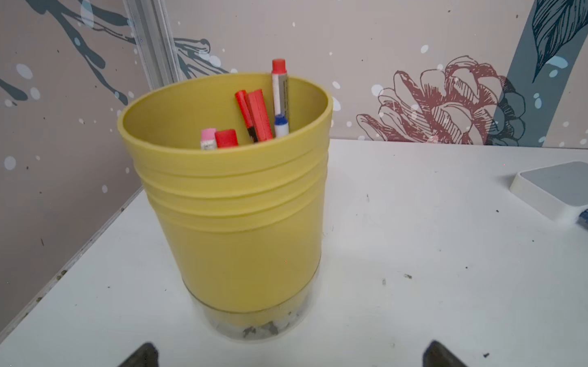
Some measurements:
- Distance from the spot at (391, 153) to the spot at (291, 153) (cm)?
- About 33.3 cm.
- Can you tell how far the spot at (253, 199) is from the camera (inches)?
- 5.1 in or so.
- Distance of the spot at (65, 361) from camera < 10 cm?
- Nope
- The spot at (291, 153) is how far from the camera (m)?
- Roughly 0.128 m from the viewpoint.
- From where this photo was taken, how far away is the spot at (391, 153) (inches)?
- 16.7 in from the camera.
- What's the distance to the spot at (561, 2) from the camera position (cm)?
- About 38.5 cm from the camera.
